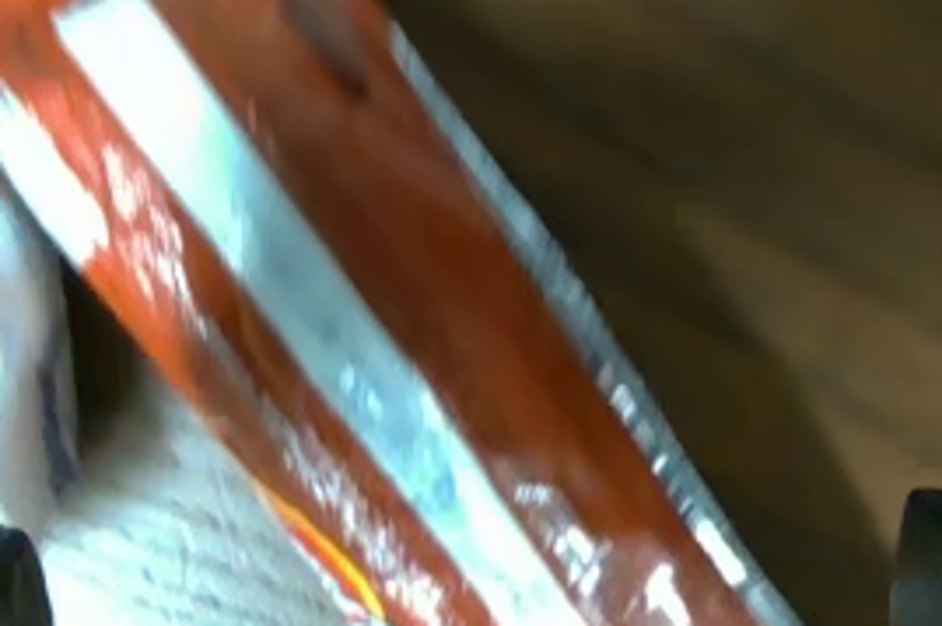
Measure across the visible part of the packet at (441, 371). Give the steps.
Real span ≈ 4.1 cm
Edge pixels: (264, 497), (573, 279)
Span in pixels = √((573 - 264)² + (497 - 279)²) = 378 px
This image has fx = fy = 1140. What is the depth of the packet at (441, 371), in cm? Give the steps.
Distance = focal length × real span / span in pixels = 1140 × 4.1 / 378 = 12.4 cm
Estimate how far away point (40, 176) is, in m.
0.117
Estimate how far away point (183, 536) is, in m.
0.145
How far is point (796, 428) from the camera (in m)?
0.148
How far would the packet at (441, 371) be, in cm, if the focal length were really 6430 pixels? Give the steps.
Distance = focal length × real span / span in pixels = 6430 × 4.1 / 378 = 69.7 cm
